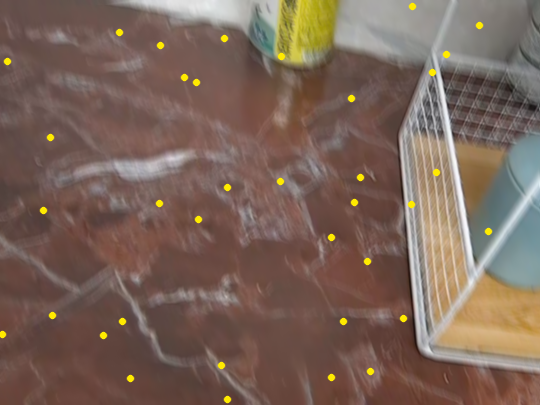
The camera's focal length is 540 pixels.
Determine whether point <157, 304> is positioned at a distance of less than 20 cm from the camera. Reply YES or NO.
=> NO
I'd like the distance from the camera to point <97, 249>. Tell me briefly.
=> About 36 cm from the camera.
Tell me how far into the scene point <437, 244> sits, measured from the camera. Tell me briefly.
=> That's 38 cm.
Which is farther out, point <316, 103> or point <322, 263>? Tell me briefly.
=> Point <316, 103> sits farther back.
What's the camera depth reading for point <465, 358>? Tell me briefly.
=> It's 34 cm away.
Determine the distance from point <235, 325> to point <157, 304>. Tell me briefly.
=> It's about 5 cm.
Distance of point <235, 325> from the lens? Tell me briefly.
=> 34 cm or so.
